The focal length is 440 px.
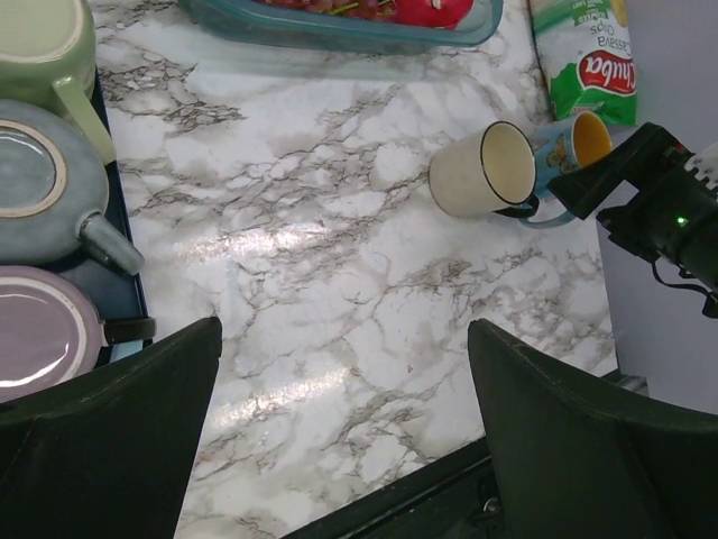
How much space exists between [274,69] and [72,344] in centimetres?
30.2

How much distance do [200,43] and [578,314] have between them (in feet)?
1.967

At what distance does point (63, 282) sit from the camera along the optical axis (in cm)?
24.7

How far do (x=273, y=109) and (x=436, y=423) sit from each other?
37.2cm

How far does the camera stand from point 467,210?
49.7cm

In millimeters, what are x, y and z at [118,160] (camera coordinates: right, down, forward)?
(-189, -89, 338)

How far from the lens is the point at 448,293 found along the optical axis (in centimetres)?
51.4

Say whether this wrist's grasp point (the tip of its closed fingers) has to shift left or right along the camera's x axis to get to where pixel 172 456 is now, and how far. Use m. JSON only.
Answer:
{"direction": "left", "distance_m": 0.043}

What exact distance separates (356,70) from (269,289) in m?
0.253

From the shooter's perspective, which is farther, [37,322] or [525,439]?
[37,322]

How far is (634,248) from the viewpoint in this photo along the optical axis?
43.5 centimetres

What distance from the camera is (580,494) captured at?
0.242 ft

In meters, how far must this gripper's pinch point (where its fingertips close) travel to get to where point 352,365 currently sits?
0.298

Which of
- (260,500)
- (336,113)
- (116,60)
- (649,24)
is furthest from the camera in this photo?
(649,24)

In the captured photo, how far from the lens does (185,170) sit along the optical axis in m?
0.366

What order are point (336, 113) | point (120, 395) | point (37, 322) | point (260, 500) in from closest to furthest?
point (120, 395) → point (37, 322) → point (260, 500) → point (336, 113)

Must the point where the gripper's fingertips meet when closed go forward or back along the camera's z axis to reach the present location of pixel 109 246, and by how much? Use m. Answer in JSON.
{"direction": "forward", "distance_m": 0.124}

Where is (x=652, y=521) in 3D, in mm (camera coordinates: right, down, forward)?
(40, 34, 60)

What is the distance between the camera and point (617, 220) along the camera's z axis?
41.1 centimetres

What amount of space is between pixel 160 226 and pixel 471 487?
439 millimetres

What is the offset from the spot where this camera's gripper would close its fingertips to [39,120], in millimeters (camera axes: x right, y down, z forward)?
(-175, -106, 96)

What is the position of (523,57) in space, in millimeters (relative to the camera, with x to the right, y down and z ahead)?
(232, -312, 628)

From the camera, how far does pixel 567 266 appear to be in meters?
0.647

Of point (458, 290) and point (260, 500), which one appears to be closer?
point (260, 500)

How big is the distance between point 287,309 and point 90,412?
32.8 cm

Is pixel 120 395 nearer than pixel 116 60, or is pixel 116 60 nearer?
pixel 120 395

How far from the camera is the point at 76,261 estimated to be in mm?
316
